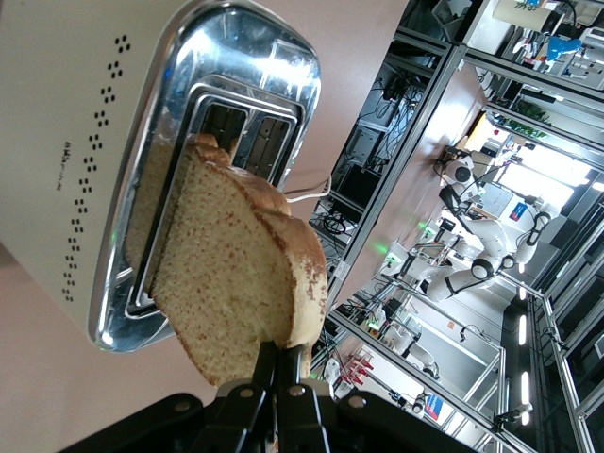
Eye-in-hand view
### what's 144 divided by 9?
it's 16

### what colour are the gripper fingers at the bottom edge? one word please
black

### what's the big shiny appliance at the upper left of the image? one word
toaster

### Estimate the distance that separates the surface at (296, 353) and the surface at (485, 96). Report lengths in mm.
2271 millimeters.

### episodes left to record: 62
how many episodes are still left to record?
62 episodes

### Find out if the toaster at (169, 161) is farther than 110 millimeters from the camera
Yep.

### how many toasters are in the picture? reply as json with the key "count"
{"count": 1}

